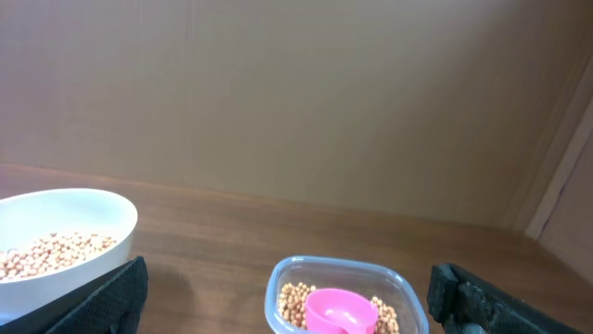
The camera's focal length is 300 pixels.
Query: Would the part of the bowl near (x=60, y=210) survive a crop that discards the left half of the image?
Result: no
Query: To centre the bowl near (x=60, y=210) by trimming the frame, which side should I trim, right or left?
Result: right
